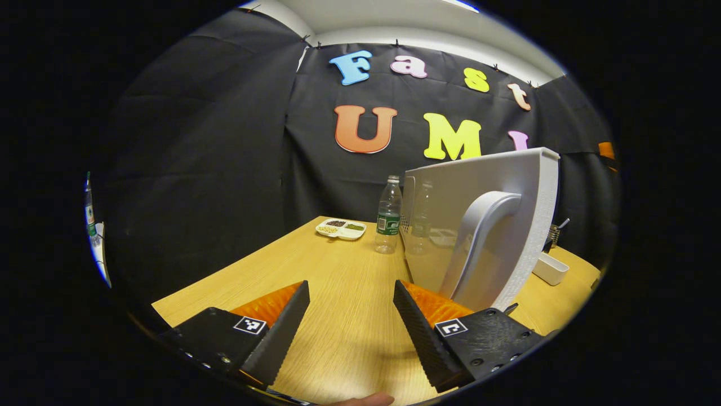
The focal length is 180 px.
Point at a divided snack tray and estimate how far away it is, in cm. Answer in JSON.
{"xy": [341, 228], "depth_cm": 56.8}
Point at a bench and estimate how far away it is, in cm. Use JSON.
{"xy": [315, 270], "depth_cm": 32.4}
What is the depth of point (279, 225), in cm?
78.6
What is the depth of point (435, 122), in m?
0.749
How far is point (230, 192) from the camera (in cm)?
55.7
